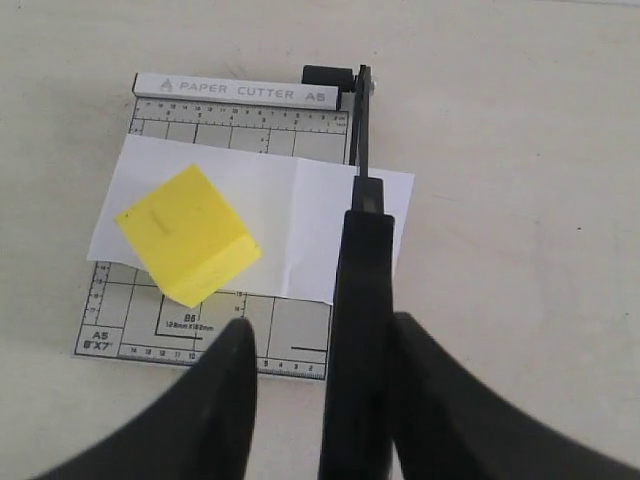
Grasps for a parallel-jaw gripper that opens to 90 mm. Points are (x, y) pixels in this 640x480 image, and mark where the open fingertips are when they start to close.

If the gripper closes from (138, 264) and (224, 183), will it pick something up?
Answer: Yes

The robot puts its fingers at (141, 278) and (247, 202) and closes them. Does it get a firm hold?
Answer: Yes

